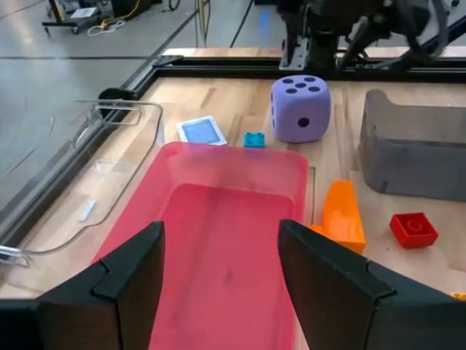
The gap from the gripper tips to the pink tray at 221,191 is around 33 centimetres.
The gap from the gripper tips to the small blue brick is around 39 centimetres.
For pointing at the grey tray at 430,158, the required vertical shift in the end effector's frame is down.
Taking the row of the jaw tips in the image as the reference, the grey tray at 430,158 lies above it.
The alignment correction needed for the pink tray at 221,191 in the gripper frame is 3 centimetres right and 11 centimetres down.
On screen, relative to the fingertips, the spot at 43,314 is lower.
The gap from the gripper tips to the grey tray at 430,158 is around 35 centimetres.
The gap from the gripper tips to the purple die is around 40 centimetres.
